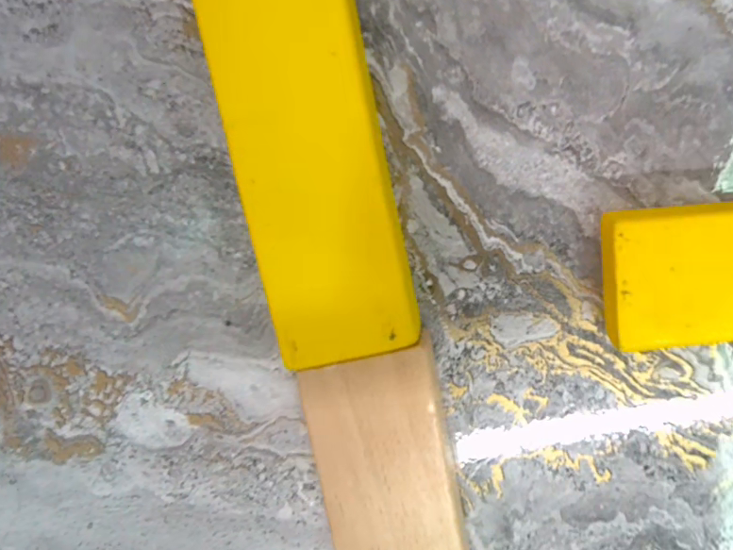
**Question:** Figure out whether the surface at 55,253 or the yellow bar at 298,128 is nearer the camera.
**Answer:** The yellow bar at 298,128

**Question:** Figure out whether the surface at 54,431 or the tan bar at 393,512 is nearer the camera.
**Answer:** The tan bar at 393,512

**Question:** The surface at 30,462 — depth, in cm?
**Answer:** 18.3 cm

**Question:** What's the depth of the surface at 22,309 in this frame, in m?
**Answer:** 0.174 m

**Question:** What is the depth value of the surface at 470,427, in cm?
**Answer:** 16.4 cm

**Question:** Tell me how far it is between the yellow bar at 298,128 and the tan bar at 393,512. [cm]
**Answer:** 8.5 cm

